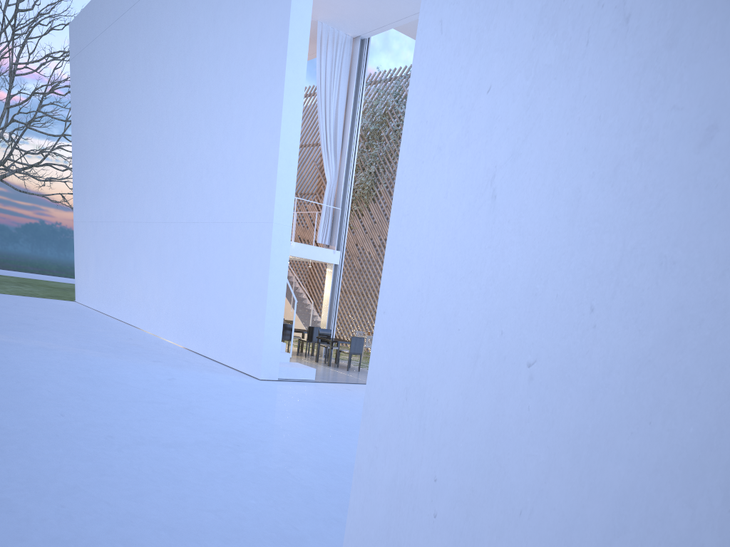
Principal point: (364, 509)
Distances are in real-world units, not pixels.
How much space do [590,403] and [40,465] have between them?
2527mm

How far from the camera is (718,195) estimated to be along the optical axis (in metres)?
0.64

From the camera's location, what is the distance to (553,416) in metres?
0.83

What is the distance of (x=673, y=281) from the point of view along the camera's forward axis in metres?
0.68

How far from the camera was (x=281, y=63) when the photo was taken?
15.9ft

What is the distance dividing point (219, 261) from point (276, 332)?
1.24 meters

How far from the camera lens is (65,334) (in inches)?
264

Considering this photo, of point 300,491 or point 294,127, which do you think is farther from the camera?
point 294,127

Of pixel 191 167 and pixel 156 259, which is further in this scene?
pixel 156 259

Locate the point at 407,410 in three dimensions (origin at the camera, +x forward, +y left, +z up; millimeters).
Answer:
(1067, -77, 179)

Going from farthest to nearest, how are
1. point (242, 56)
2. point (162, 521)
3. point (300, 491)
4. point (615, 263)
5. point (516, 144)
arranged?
point (242, 56) > point (300, 491) > point (162, 521) > point (516, 144) > point (615, 263)

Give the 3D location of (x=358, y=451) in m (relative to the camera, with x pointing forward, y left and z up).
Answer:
(1.20, 0.01, 0.12)

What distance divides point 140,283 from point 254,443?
234 inches

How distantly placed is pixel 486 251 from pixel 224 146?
19.7 ft

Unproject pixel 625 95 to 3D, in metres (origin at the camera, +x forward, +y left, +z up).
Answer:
(0.70, -0.31, 0.50)

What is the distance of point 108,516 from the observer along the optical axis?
2.21 meters

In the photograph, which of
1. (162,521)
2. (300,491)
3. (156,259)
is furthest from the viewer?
(156,259)

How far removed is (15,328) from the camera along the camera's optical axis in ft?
21.5

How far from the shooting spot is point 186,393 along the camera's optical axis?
15.0ft

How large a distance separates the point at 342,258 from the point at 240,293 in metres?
2.53

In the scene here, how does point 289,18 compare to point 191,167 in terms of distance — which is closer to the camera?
point 289,18

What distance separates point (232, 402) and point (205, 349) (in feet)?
7.95

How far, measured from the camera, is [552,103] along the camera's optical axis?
2.56ft
